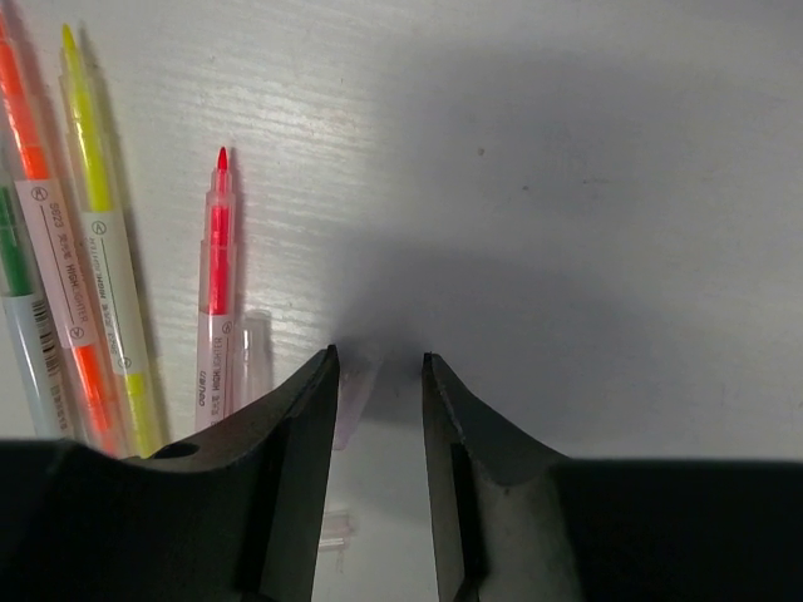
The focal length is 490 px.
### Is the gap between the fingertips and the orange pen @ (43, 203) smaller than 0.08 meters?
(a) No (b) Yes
(a) No

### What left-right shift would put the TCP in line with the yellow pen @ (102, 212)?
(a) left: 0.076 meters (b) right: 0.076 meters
(a) left: 0.076 meters

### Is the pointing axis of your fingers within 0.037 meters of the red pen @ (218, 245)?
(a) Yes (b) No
(b) No

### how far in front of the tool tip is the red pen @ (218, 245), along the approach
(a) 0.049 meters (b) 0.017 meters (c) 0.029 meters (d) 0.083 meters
(b) 0.017 meters

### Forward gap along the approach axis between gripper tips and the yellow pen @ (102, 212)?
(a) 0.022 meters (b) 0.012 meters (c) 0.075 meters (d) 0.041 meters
(a) 0.022 meters

